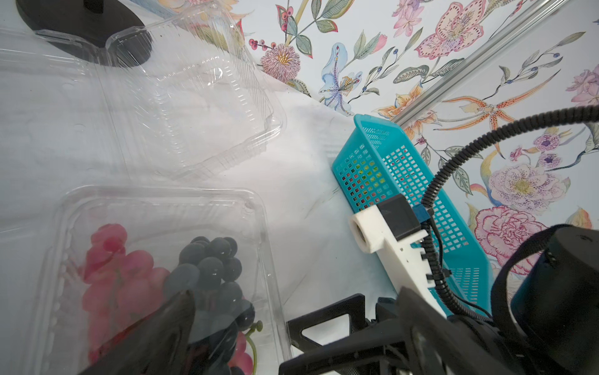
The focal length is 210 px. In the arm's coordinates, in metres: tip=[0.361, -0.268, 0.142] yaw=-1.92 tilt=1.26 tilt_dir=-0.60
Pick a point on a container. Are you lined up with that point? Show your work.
Container: at (165, 216)
Spot straight below the gripper: (201, 334)
Offset right in the image ≈ -0.059 m
Offset up in the image ≈ 0.083 m
Image right, in the arm's axes = (cos(yaw), sin(yaw)) = (cos(-1.92), sin(-1.92)) = (-0.342, -0.940)
Image up, in the arm's axes = (-sin(yaw), cos(yaw)) = (0.940, -0.342)
Move = offset right × image right + offset up × image up = -0.059 × (-0.342, -0.940) + 0.083 × (0.940, -0.342) = (0.098, 0.027) m
Goal = tip + move = (0.361, -0.268) + (0.098, 0.027) = (0.459, -0.241) m
Length of the move = √(0.098² + 0.027²) = 0.102 m
Lined up (within 0.02 m)? 0.102 ≥ 0.02, so no
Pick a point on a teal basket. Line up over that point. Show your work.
Teal basket: at (379, 166)
Spot straight below the gripper: (201, 334)
Offset right in the image ≈ 0.178 m
Offset up in the image ≈ 0.205 m
Image right, in the arm's axes = (cos(yaw), sin(yaw)) = (cos(-1.92), sin(-1.92)) = (-0.342, -0.940)
Image up, in the arm's axes = (-sin(yaw), cos(yaw)) = (0.940, -0.342)
Move = offset right × image right + offset up × image up = 0.178 × (-0.342, -0.940) + 0.205 × (0.940, -0.342) = (0.132, -0.237) m
Goal = tip + move = (0.361, -0.268) + (0.132, -0.237) = (0.493, -0.505) m
Length of the move = √(0.132² + (-0.237)²) = 0.271 m
Lined up to begin with (within 0.02 m)? 0.271 ≥ 0.02, so no
